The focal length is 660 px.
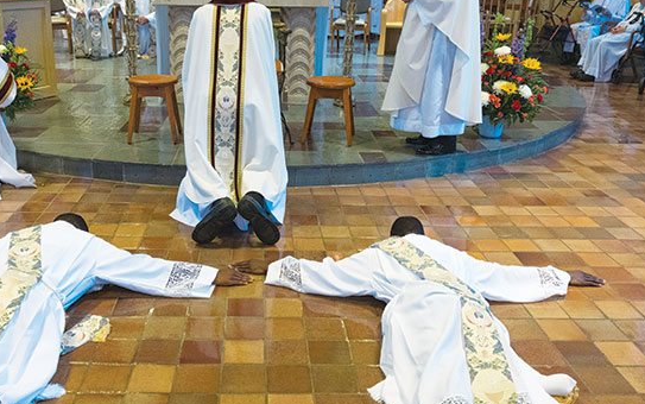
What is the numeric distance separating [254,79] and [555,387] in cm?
236

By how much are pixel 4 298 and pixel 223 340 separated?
0.92m

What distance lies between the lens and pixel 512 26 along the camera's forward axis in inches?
473

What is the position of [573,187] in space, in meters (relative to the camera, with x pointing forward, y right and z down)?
(5.11, 1.85, -0.11)

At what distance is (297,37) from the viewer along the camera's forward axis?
6492 millimetres

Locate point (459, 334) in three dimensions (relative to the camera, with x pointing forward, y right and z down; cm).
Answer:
(236, 47, 46)

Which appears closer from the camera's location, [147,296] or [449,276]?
[449,276]

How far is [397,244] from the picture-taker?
9.74ft

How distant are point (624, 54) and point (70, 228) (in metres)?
8.96

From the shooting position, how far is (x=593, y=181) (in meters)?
5.27

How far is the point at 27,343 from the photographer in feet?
7.70

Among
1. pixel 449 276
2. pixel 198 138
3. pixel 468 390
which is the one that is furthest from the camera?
pixel 198 138

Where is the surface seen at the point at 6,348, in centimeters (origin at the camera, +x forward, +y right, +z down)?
(223, -110, 51)

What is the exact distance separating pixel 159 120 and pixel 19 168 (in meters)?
1.41

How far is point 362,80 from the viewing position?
810cm

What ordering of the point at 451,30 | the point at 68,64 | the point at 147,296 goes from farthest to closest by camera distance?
the point at 68,64 → the point at 451,30 → the point at 147,296

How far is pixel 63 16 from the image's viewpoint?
1135cm

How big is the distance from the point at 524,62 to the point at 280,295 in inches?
139

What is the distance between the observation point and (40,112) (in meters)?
6.14

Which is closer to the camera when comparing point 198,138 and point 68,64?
point 198,138

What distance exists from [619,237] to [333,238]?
5.69 ft

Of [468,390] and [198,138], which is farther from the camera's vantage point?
[198,138]

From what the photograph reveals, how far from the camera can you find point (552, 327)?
3083 mm
